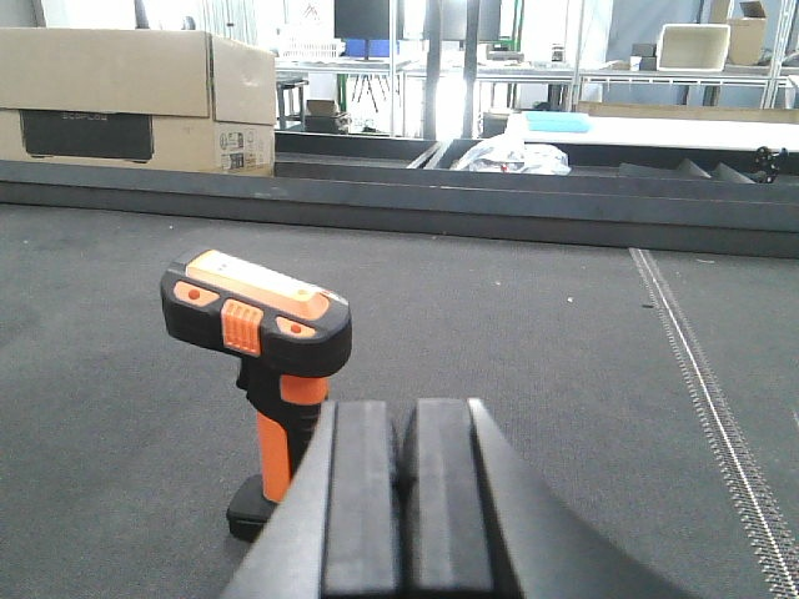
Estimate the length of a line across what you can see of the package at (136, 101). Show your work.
True span ≈ 21.7 cm
Edge pixels: (134, 166), (139, 30)
Span in pixels = √((139 - 134)² + (166 - 30)²) = 136 px
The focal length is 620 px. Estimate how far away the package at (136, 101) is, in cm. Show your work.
Depth = focal length · true span / span in pixels = 620 · 21.7 / 136 = 98.9 cm
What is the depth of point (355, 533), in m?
0.083
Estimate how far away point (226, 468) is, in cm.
46.8
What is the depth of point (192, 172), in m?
1.021
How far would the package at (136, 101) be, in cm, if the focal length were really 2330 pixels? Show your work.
Depth = focal length · true span / span in pixels = 2330 · 21.7 / 136 = 371.8 cm
